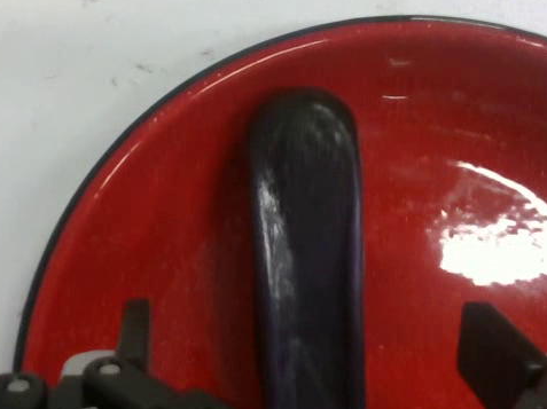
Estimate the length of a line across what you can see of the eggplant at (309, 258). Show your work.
Physical span ~ 3.5 cm
Opposite edges: (256, 263), (362, 255)
Apparent span = sqrt((362 - 256)**2 + (263 - 255)**2) = 106 px
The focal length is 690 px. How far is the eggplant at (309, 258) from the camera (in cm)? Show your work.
Distance from the camera = focal length * physical span / apparent span = 690 * 3.5 / 106 = 22.8 cm
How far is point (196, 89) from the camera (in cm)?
24.8
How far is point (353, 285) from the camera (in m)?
0.224
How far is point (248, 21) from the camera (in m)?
0.281
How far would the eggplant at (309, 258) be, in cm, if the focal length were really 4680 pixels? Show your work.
Distance from the camera = focal length * physical span / apparent span = 4680 * 3.5 / 106 = 154.5 cm
